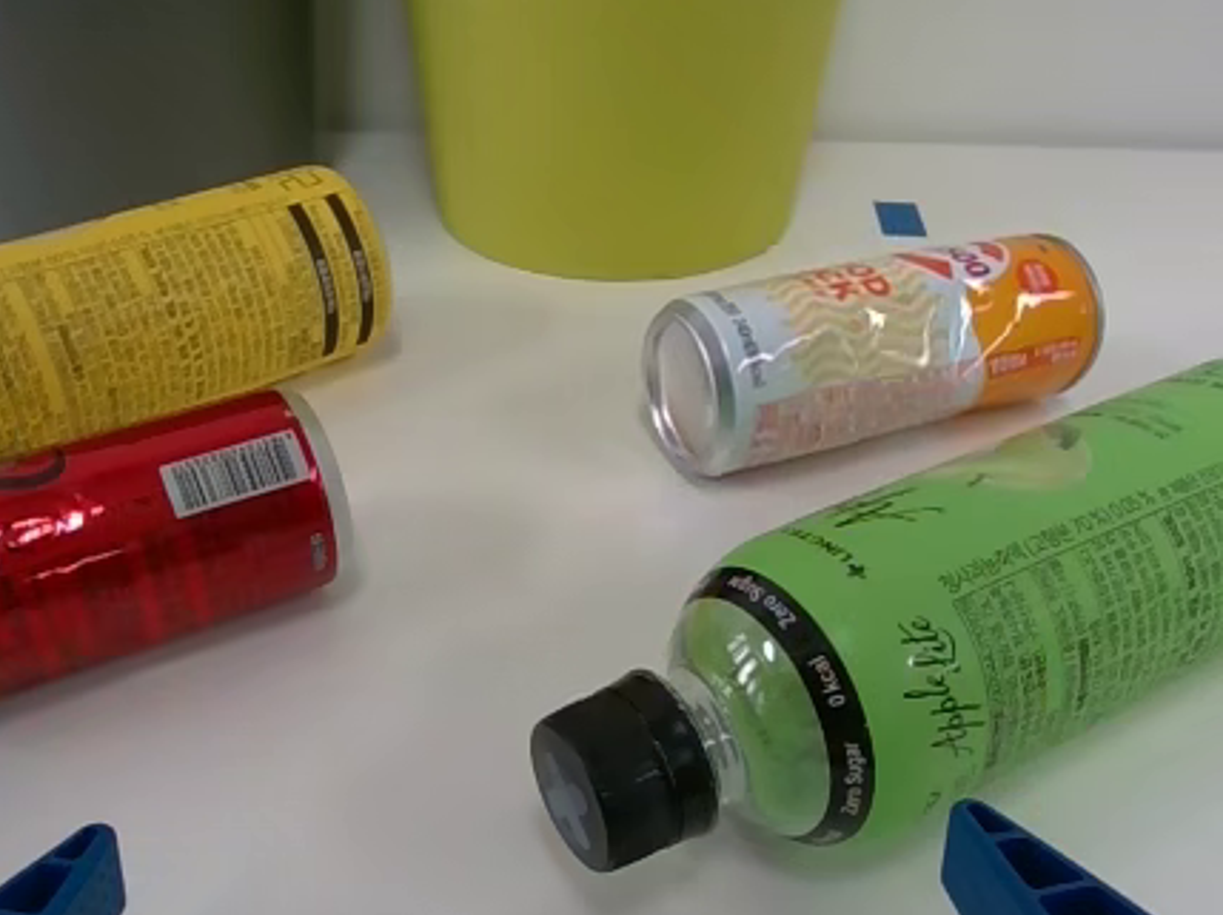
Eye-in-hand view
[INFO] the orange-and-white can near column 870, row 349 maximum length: 6in.
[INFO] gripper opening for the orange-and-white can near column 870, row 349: 2in.
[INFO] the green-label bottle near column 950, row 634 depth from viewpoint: 8in.
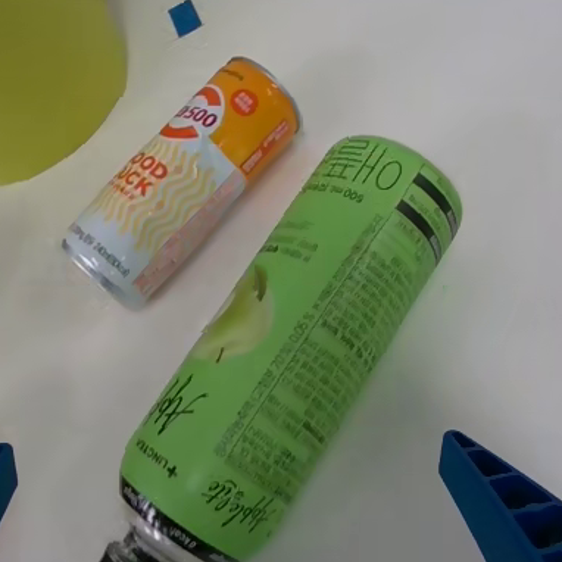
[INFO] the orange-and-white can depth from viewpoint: 11in.
